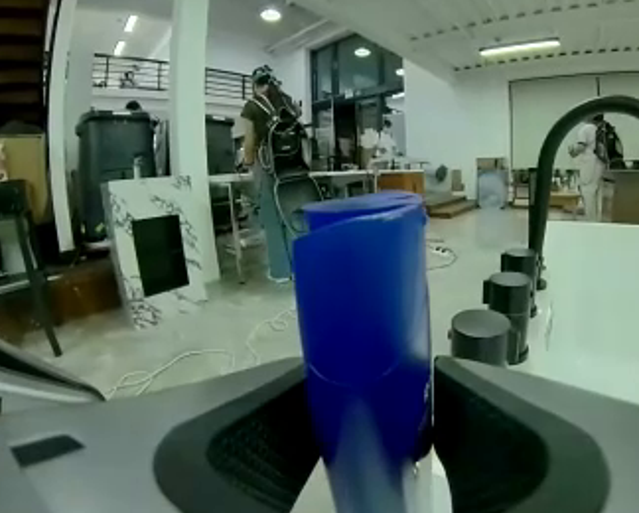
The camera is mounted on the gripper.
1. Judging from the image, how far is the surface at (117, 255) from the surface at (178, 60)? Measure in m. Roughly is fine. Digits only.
1.4
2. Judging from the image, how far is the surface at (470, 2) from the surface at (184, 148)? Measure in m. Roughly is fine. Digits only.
3.7
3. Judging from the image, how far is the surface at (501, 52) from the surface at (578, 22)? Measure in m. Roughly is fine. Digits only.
1.2
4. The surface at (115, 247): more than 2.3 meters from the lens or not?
no
